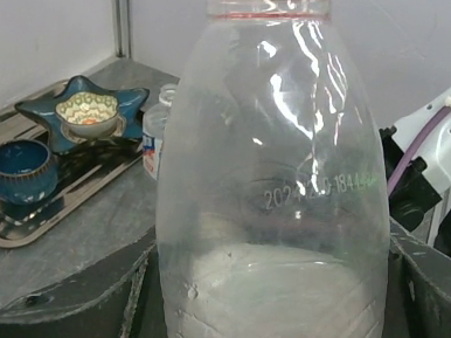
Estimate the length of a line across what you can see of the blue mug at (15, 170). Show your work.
Physical size: about 9.1 cm
Edges: (15, 140), (15, 204)
Apparent size = 204 - 140 = 64 px
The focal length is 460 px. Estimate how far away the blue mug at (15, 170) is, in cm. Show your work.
Distance from the camera = focal length * physical size / apparent size = 460 * 9.1 / 64 = 65.4 cm
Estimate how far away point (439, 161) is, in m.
0.380
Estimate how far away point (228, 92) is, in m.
0.088
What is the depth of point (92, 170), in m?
0.705
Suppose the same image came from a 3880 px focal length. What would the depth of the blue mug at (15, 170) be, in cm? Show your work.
Distance from the camera = focal length * physical size / apparent size = 3880 * 9.1 / 64 = 551.7 cm
